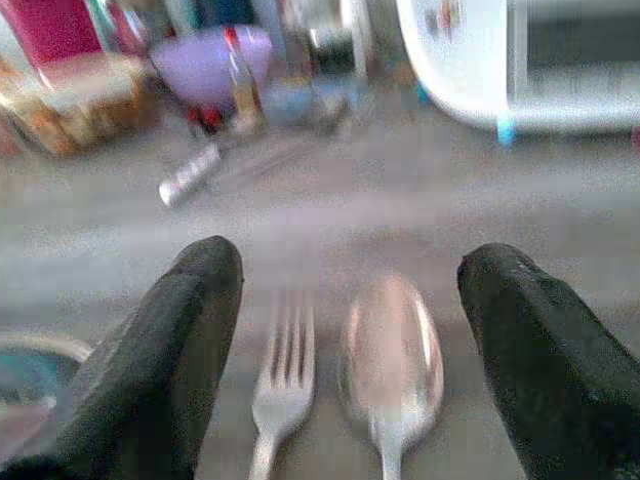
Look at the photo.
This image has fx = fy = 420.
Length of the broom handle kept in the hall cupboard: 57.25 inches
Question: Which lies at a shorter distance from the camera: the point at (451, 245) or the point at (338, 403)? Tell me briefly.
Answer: That's the point at (338, 403).

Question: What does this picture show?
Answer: It shows a fork and a spoon side by side on a grey surface between two dark gripper fingers, with blurry kitchen-like clutter behind.

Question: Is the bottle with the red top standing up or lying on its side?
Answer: Standing up

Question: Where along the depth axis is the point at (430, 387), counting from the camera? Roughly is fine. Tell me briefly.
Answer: It's roughly 16 centimetres from the lens.

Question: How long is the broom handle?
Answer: The broom handle is 57.25 inches long.

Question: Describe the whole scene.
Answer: Two dark gripper fingers reach in over a greyish surface, with a metal fork and a metal spoon lying between them. Behind them is a blurry clutter that includes a purple bowl, a small bottle with a red top and a clear container of food. A white object with a dark panel stands at the top right.

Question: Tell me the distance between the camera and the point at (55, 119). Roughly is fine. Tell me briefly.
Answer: Close to 40 centimetres.

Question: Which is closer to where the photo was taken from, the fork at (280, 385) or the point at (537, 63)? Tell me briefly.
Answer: The fork at (280, 385) is nearer.

